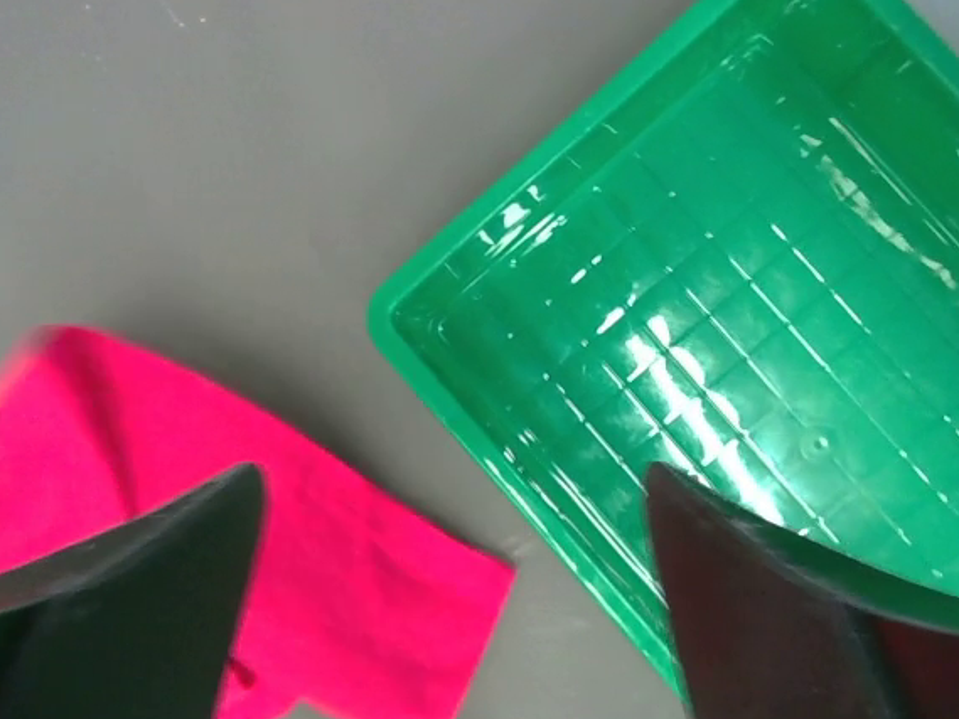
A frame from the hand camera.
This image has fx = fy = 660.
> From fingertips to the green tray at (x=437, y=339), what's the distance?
0.194 metres.
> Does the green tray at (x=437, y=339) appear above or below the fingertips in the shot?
Above.
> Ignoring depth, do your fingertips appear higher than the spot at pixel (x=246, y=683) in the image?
Yes.
